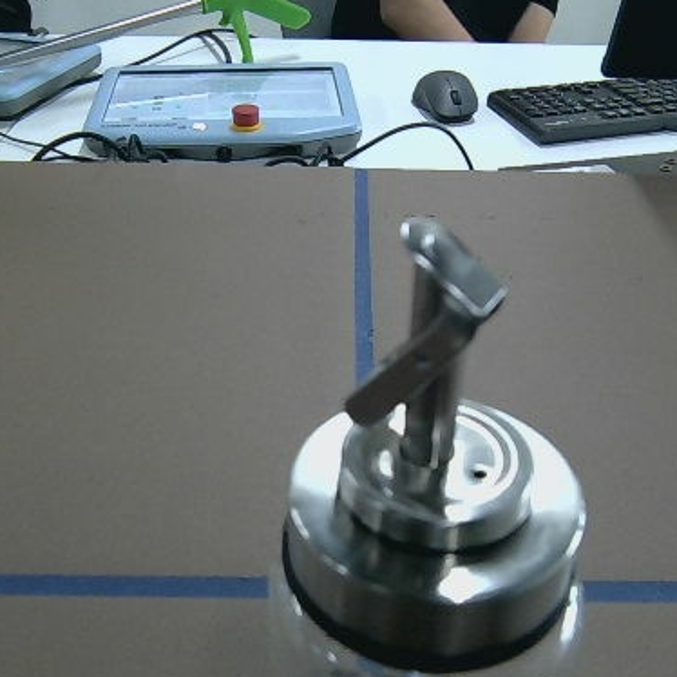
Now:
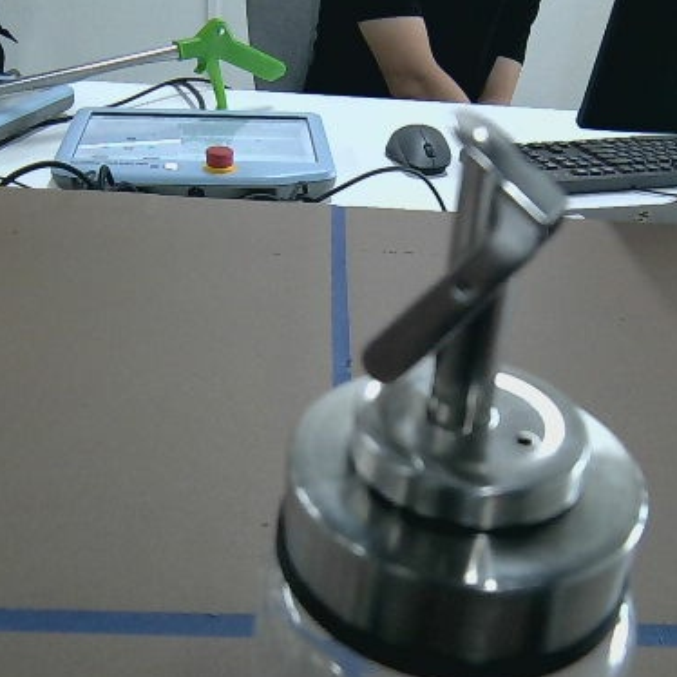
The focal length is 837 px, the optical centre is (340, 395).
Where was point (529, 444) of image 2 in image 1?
[484, 476]
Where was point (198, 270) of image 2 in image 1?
[226, 242]
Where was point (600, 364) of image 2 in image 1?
[615, 326]
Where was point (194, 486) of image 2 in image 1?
[227, 457]
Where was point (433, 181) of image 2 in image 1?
[459, 134]
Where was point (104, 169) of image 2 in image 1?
[133, 137]
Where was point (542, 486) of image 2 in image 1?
[494, 514]
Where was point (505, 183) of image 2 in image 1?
[446, 283]
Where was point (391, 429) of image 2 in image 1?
[370, 466]
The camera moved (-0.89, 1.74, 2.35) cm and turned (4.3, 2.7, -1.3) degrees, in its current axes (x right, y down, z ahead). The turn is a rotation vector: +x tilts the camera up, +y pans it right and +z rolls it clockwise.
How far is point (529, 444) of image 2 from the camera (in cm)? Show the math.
Same point in image 1: (484, 476)
Lens distortion: small
With the camera's turn undone = (484, 476) rotated by (-4.3, -2.7, 1.3) degrees = (442, 542)
Parallax in y = 542 − 444 = 98 px
Pixels from centre = 542 − 395 = 147 px
Depth = (focal length × move down − pixels from centre × move ahead) / parallax = (837 × 1.74 − 147 × 2.35) / 98 = (1456.38 − 345.45) / 98 = 1110.93 / 98 = 11.3 cm
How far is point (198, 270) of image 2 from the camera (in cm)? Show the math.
Same point in image 1: (226, 242)
Lens distortion: small
With the camera's turn undone = (226, 242) rotated by (-4.3, -2.7, 1.3) degrees = (190, 302)
Parallax in y = 302 − 270 = 32 px
Pixels from centre = 302 − 395 = -93 px
Depth = (focal length × move down − pixels from centre × move ahead) / parallax = (837 × 1.74 − (-93) × 2.35) / 32 = (1456.38 − (-218.55)) / 32 = 1674.93 / 32 = 52.3 cm
